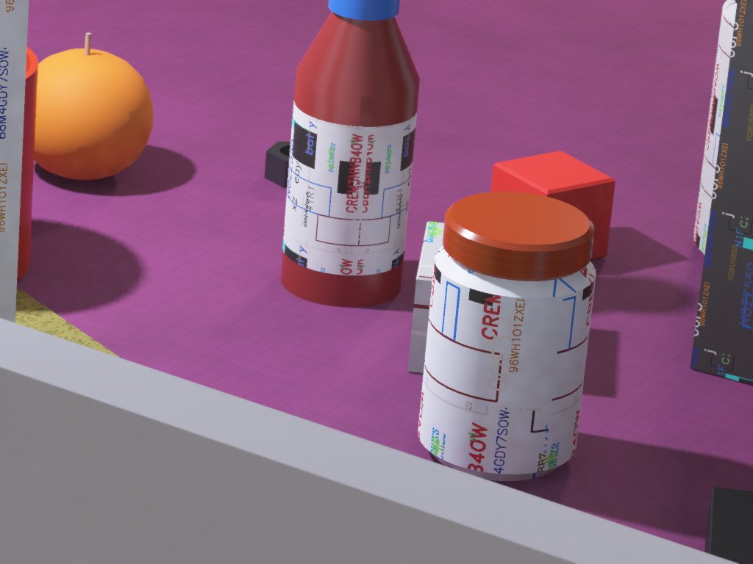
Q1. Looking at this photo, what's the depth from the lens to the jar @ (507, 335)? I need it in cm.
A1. Around 127cm

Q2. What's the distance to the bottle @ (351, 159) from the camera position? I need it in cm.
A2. Around 142cm

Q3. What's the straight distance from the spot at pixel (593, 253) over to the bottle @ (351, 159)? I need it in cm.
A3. Around 15cm

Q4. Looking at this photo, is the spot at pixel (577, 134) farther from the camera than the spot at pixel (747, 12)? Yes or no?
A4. Yes

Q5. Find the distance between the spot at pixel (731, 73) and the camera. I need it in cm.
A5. Around 136cm

